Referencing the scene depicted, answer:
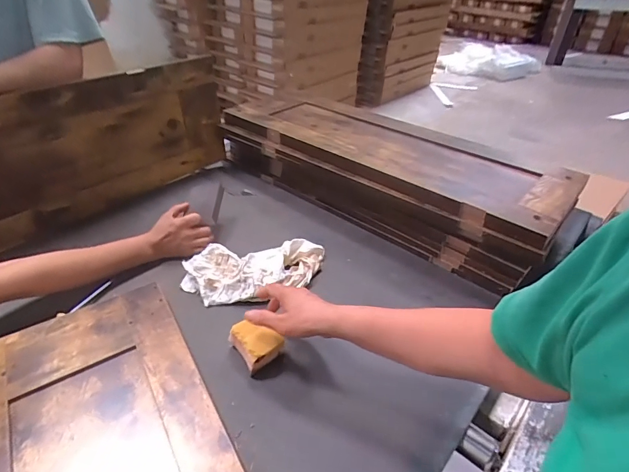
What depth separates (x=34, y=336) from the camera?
0.549 m

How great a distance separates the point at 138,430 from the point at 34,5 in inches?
32.57

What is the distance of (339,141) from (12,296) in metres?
0.691

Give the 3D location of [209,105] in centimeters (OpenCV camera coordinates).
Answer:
(-28.4, -35.4, 101.5)

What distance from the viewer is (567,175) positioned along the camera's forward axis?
29.45 inches

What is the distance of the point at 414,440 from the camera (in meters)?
0.478

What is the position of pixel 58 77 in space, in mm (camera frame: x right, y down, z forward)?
(-522, -323, 765)

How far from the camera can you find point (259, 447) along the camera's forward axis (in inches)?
18.39

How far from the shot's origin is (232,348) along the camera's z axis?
584 mm

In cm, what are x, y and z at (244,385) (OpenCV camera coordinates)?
(-10.0, 21.2, 53.5)

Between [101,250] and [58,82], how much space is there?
1.244ft

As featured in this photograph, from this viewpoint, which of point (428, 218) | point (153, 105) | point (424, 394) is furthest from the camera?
point (153, 105)

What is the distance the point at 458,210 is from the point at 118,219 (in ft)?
2.508

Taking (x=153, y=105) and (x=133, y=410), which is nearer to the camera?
(x=133, y=410)

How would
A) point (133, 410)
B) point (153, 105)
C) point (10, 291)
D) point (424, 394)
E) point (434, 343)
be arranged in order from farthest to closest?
point (153, 105)
point (10, 291)
point (424, 394)
point (133, 410)
point (434, 343)

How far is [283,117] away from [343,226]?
1.190 feet

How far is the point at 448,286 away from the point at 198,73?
2.600 ft

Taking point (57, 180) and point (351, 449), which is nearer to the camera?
point (351, 449)

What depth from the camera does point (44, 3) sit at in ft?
2.472

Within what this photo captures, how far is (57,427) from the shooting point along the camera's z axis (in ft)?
1.507

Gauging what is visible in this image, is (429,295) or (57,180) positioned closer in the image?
(429,295)

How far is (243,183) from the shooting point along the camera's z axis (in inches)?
40.17

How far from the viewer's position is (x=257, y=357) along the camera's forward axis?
527mm
